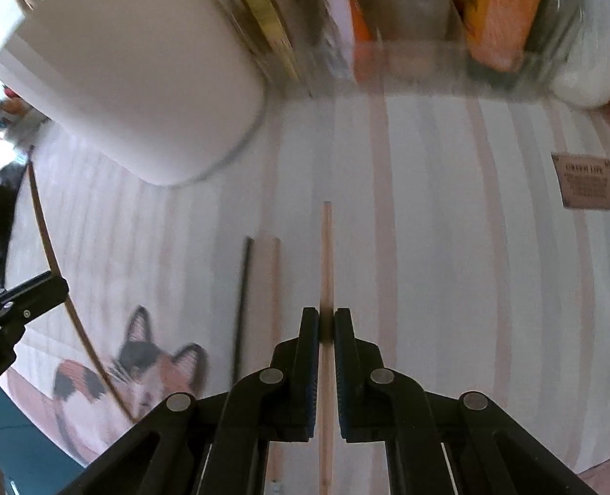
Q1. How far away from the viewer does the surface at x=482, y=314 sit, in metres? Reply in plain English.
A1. It's 0.175 metres away.

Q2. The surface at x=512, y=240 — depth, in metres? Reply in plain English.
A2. The camera is 0.178 metres from the surface at x=512, y=240.

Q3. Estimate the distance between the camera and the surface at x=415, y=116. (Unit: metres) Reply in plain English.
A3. I'd estimate 0.212 metres.

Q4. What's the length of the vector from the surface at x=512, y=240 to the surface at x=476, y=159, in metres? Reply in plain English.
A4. Best guess: 0.067 metres.

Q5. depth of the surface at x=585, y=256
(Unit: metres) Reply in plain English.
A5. Around 0.157 metres.

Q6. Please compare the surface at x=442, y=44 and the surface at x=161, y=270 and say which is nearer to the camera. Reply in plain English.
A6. The surface at x=442, y=44.

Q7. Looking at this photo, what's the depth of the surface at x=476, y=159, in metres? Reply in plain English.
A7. 0.194 metres or so.

